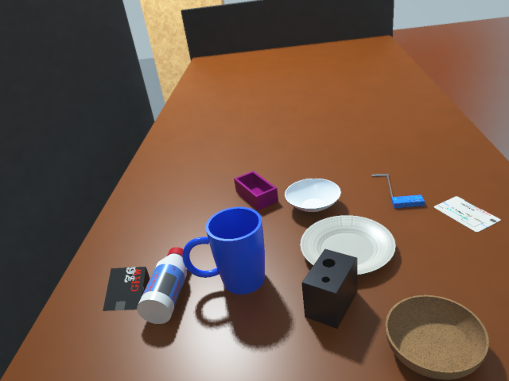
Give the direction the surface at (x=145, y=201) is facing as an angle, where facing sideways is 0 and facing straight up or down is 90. 90 degrees
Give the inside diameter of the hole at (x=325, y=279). 1.0 cm
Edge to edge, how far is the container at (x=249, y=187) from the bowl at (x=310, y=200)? 1.8 cm
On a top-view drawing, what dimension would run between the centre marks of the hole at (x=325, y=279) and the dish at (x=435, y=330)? 12.9 cm
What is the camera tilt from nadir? 58 degrees
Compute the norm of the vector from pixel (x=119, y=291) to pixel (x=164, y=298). 10.0 cm
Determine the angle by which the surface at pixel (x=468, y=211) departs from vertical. 90 degrees
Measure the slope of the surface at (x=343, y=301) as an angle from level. 90 degrees
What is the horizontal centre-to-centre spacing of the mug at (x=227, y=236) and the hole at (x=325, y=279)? 13.7 cm
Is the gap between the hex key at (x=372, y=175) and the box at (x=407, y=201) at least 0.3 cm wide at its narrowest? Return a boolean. true
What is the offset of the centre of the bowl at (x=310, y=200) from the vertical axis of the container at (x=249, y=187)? 11.4 cm
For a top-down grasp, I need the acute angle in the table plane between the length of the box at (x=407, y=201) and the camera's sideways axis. 3 degrees
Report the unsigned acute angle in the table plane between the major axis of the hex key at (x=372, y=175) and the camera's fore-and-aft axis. 13 degrees
